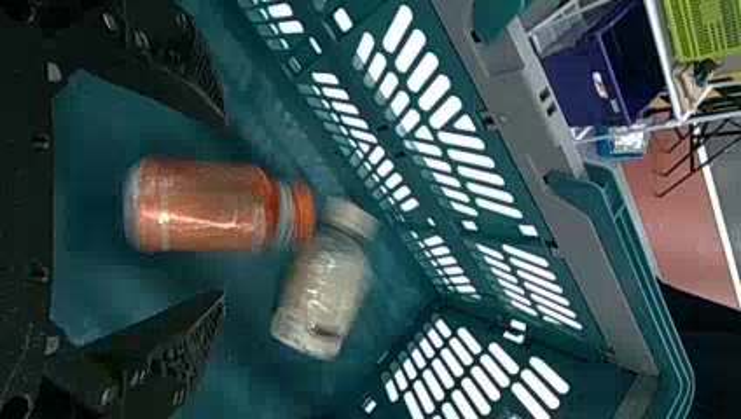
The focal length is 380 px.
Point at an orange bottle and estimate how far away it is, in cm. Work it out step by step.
Location: (201, 206)
Endpoints: (220, 164), (220, 250)
Size in pixels = 250 - 164 = 86 px
Real size ~ 6.0 cm
Depth = focal length * real size / size in pixels = 380 * 6.0 / 86 = 26.5 cm
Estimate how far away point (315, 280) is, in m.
0.326
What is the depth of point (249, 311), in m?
0.341
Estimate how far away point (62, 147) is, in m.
0.261
